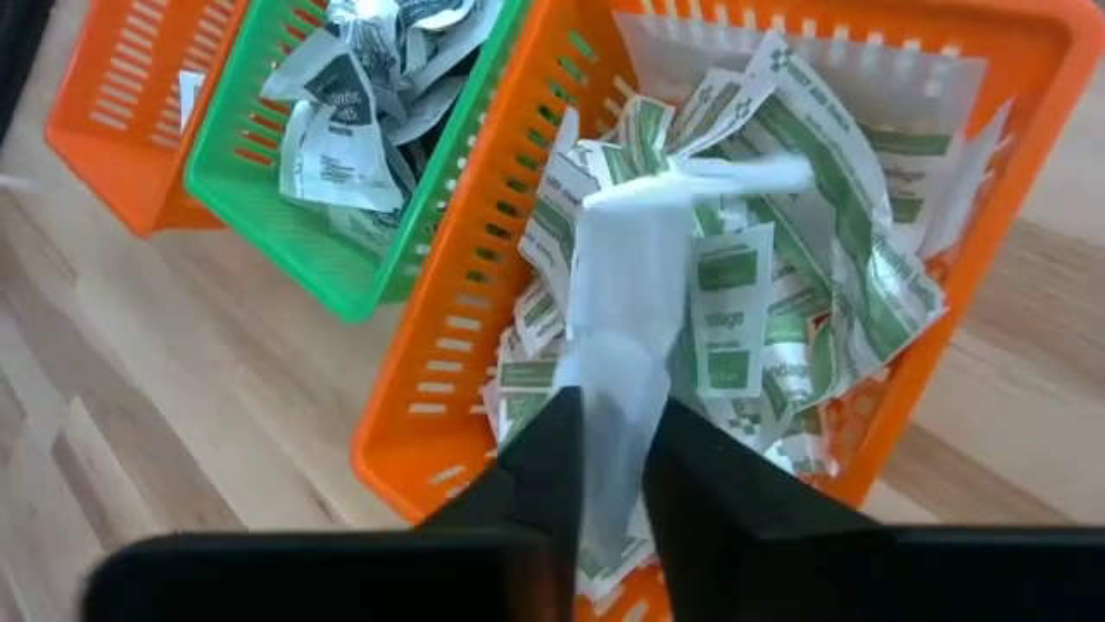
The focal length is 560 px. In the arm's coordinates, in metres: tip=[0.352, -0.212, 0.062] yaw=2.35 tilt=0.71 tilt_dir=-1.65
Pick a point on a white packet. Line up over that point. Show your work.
White packet: pixel (629, 320)
Spot straight below the gripper: (617, 405)
Error right in the image ~ 0.005 m
Error up in the image ~ 0.015 m
Image right, in the arm's axes = (cos(yaw), sin(yaw)) = (cos(2.35), sin(2.35)) = (-0.703, 0.711)
Image up, in the arm's axes = (-sin(yaw), cos(yaw)) = (-0.711, -0.703)
Move = error right * image right + error up * image up = 0.005 * (-0.703, 0.711) + 0.015 * (-0.711, -0.703) = (-0.014, -0.007) m
Goal = tip + move = (0.352, -0.212) + (-0.014, -0.007) = (0.338, -0.219) m
Distance to move = sqrt((-0.014)**2 + (-0.007)**2) = 0.016 m
Lined up already (within 0.02 m)? 0.016 < 0.02, so yes
